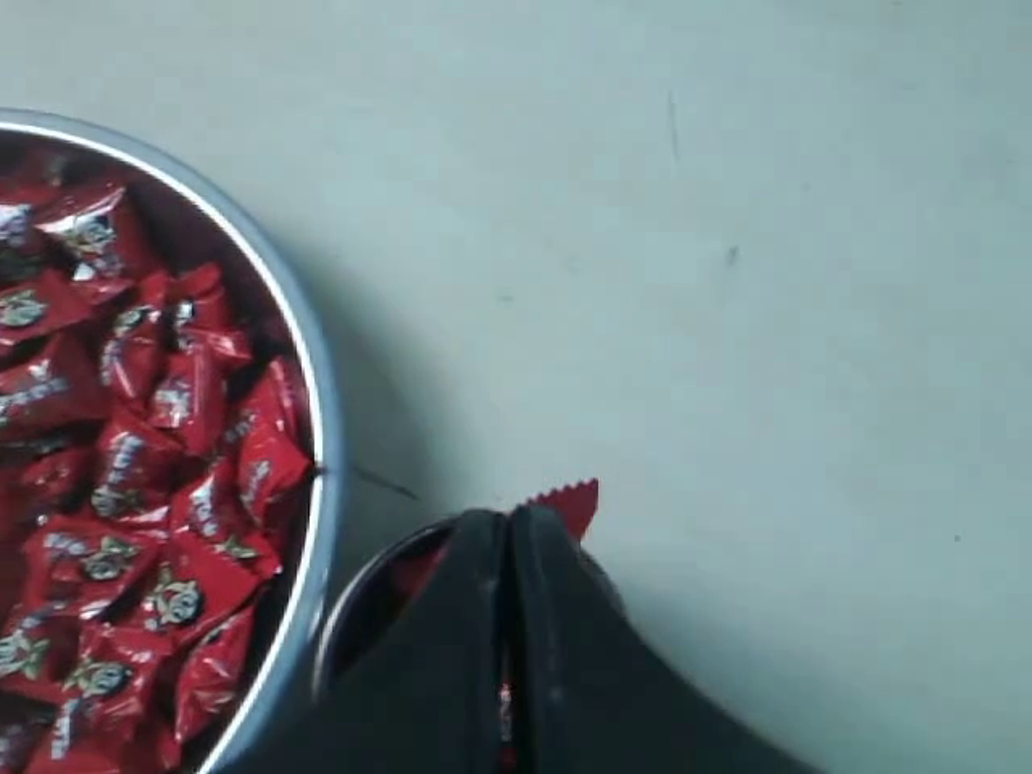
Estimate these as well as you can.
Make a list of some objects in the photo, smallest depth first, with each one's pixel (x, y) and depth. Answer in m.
- metal bowl: [362, 613], 0.163 m
- metal bowl: [189, 220], 0.240 m

